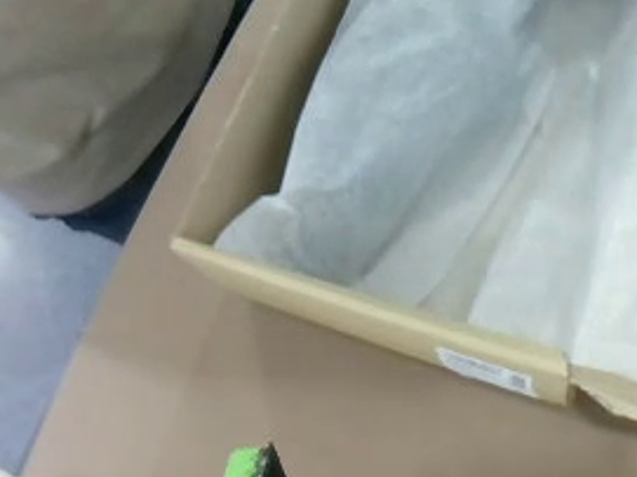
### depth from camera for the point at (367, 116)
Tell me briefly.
The camera is separated from the point at (367, 116) by 48.2 centimeters.

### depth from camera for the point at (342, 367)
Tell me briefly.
The camera is separated from the point at (342, 367) by 52.3 centimeters.

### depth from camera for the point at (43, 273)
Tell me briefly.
The camera is separated from the point at (43, 273) by 170.8 centimeters.

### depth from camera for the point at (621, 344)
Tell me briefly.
The camera is separated from the point at (621, 344) by 37.0 centimeters.

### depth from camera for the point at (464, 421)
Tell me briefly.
The camera is separated from the point at (464, 421) by 49.2 centimeters.

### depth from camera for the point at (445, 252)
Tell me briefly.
The camera is separated from the point at (445, 252) by 52.6 centimeters.

